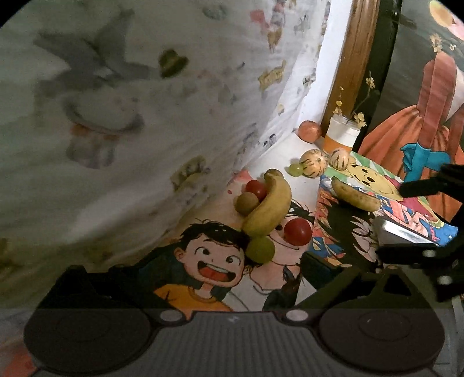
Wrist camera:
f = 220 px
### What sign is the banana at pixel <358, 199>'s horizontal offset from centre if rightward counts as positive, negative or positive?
Positive.

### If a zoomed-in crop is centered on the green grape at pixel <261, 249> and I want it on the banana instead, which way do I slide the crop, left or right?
Right.

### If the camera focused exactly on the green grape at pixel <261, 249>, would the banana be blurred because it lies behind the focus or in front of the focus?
Behind the focus.

